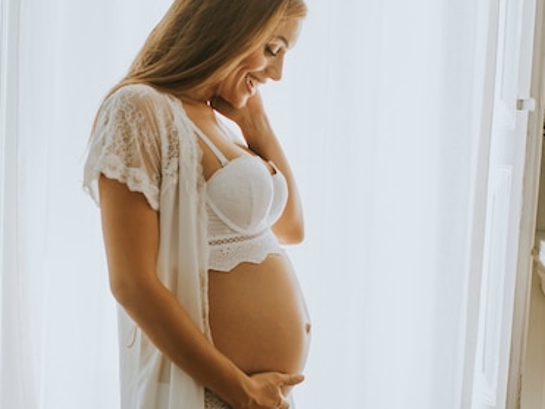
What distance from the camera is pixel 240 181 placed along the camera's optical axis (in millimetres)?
1620

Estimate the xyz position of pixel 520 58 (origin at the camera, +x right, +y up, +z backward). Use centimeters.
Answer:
(60, 36, -229)

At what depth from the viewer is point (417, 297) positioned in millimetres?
2462

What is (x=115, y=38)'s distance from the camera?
2.31m

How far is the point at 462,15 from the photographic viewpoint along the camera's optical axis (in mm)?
2348

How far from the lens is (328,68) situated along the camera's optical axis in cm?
238

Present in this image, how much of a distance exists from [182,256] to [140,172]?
16cm

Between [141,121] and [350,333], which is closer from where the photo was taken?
[141,121]

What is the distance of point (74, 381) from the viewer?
2.36 metres

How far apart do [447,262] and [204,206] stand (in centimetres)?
96

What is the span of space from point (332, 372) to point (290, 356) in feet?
2.56

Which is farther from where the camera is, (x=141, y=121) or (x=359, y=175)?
(x=359, y=175)

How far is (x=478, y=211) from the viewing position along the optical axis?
92.9 inches

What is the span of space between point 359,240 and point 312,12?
0.59 metres

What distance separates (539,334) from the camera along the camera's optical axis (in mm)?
2606

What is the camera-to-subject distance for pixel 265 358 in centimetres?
167

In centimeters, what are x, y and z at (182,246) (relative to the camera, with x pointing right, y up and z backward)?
(-15, -7, -159)

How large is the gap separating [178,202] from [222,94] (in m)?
0.32

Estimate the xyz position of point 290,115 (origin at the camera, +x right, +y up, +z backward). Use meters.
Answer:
(0.05, 0.23, -2.40)

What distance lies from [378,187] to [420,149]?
0.15 m
